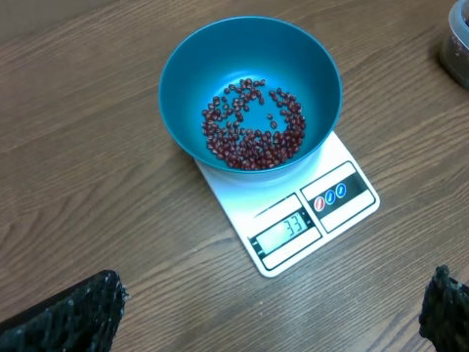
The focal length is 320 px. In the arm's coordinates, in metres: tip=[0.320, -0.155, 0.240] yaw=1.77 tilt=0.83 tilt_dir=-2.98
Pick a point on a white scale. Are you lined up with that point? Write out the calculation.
White scale: pixel (292, 206)
Spot straight below the gripper: (266, 297)
Error right in the image ≈ 0.025 m
Error up in the image ≈ 0.091 m
Image right, in the arm's axes = (cos(yaw), sin(yaw)) = (cos(1.77), sin(1.77)) = (-0.198, 0.980)
Image up, in the arm's axes = (-sin(yaw), cos(yaw)) = (-0.980, -0.198)
Move = error right × image right + error up × image up = 0.025 × (-0.198, 0.980) + 0.091 × (-0.980, -0.198) = (-0.094, 0.006) m
Goal = tip + move = (0.320, -0.155) + (-0.094, 0.006) = (0.226, -0.149) m
Length of the move = √((-0.094)² + 0.006²) = 0.094 m
Lined up (within 0.02 m)? 0.094 ≥ 0.02, so no
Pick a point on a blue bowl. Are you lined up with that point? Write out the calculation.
Blue bowl: pixel (255, 48)
Spot straight below the gripper: (266, 297)
Error right in the image ≈ -0.019 m
Error up in the image ≈ 0.251 m
Image right, in the arm's axes = (cos(yaw), sin(yaw)) = (cos(1.77), sin(1.77)) = (-0.198, 0.980)
Image up, in the arm's axes = (-sin(yaw), cos(yaw)) = (-0.980, -0.198)
Move = error right × image right + error up × image up = -0.019 × (-0.198, 0.980) + 0.251 × (-0.980, -0.198) = (-0.242, -0.068) m
Goal = tip + move = (0.320, -0.155) + (-0.242, -0.068) = (0.078, -0.223) m
Length of the move = √((-0.242)² + (-0.068)²) = 0.251 m
Lined up (within 0.02 m)? 0.251 ≥ 0.02, so no
